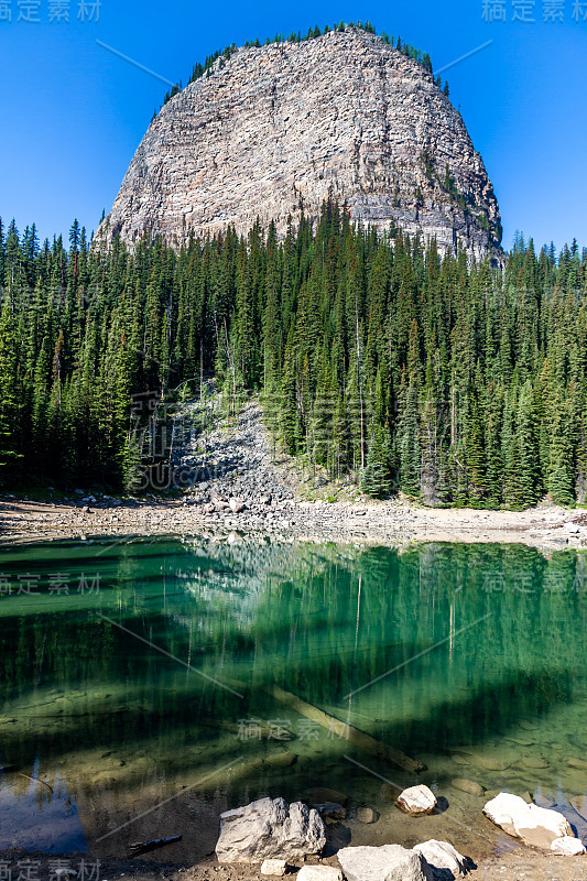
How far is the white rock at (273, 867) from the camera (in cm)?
530.9
